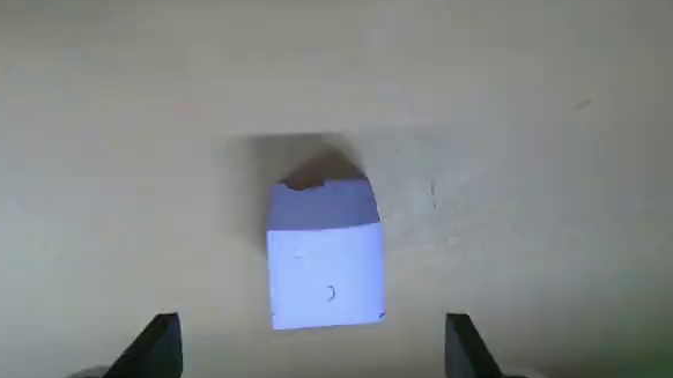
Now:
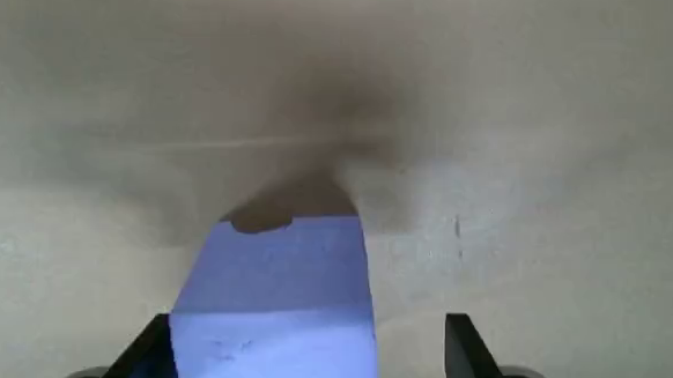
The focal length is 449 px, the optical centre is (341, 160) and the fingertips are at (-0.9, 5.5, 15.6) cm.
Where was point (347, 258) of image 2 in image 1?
[365, 203]
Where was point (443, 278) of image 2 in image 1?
[424, 221]
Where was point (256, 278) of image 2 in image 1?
[311, 214]
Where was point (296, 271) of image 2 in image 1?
[335, 210]
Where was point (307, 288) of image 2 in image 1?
[344, 218]
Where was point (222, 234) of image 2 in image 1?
[281, 191]
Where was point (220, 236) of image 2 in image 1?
[280, 192]
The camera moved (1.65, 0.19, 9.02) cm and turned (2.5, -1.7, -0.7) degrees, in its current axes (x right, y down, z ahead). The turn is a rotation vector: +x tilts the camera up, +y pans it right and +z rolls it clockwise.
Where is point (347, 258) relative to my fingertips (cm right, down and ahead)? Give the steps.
In image 1: (365, 203)
Lens distortion: small
Corrected for the turn = (365, 203) rotated by (-2.5, 1.7, 0.7) degrees = (378, 223)
Shift in y = 223 - 258 = -35 px
Pixels from centre = 223 - 160 = 63 px
Depth = (focal length · move down - pixels from centre · move ahead) / shift = (449 · 0.19 - 63 · 9.02) / (-35) = (85.31 - 568.26) / (-35) = -482.95 / (-35) = 13.8 cm
Right of the camera = (x - centre x) · depth / focal length = (347 - 341) · 13.8 / 449 = 0.2 cm
Down from the camera = (y - centre y) · depth / focal length = (258 - 160) · 13.8 / 449 = 3.0 cm
Offset = (right, down, depth) - fingertips = (0.2, 3.0, 13.8) - (-0.9, 5.5, 15.6) = (1.1, -2.5, -1.8) cm
If I closed now, would that point be between the fingertips? no
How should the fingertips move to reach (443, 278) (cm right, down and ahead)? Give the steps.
In image 1: (424, 221)
Lens distortion: small
Corrected for the turn = (424, 221) rotated by (-2.5, 1.7, 0.7) degrees = (438, 243)
Shift in y = 243 - 278 = -35 px
Pixels from centre = 243 - 160 = 83 px
Depth = (focal length · move down - pixels from centre · move ahead) / shift = (449 · 0.19 - 83 · 9.02) / (-35) = (85.31 - 748.66) / (-35) = -663.35 / (-35) = 19.0 cm
Right of the camera = (x - centre x) · depth / focal length = (443 - 341) · 19.0 / 449 = 4.3 cm
Down from the camera = (y - centre y) · depth / focal length = (278 - 160) · 19.0 / 449 = 5.0 cm
Offset = (right, down, depth) - fingertips = (4.3, 5.0, 19.0) - (-0.9, 5.5, 15.6) = (5.2, -0.5, 3.4) cm
If I closed now, would that point be between the fingertips? no
